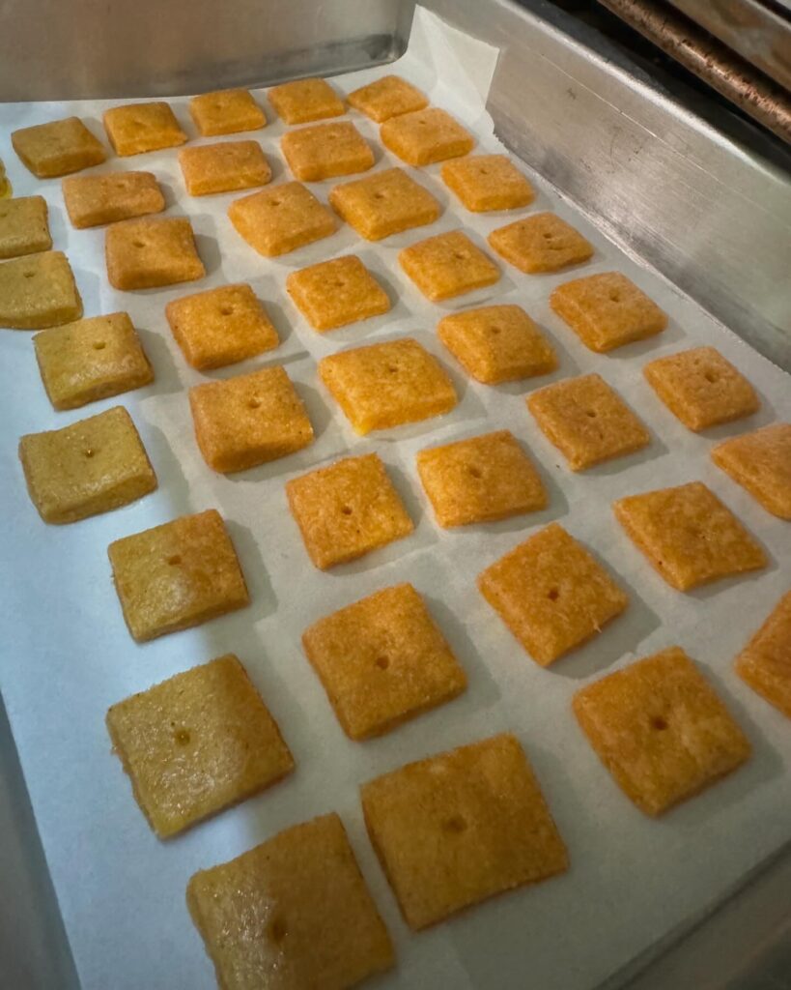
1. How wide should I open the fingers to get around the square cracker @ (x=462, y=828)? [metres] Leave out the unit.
0.025
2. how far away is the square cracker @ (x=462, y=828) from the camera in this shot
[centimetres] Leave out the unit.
16.5
